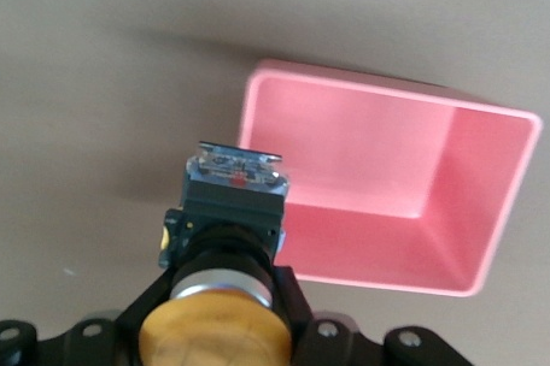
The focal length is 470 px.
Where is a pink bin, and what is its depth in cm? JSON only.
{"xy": [405, 170], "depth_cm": 30.8}
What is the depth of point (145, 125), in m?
0.289
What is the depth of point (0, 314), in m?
0.326
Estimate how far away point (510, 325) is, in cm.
35.9
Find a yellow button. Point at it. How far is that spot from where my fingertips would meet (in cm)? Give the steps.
Where the fingertips would meet: at (231, 293), depth ≈ 16.4 cm
Yellow button: at (212, 344), depth ≈ 11.2 cm
Ahead = object depth − fingertip depth = 11.2 − 16.4 = -5.2 cm
Right of the fingertips ≈ -0.1 cm
Down from the fingertips ≈ -0.6 cm
Distance = √(ahead² + right² + down²) = √((-5.2)² + (-0.1)² + (-0.6)²) = 5.2 cm
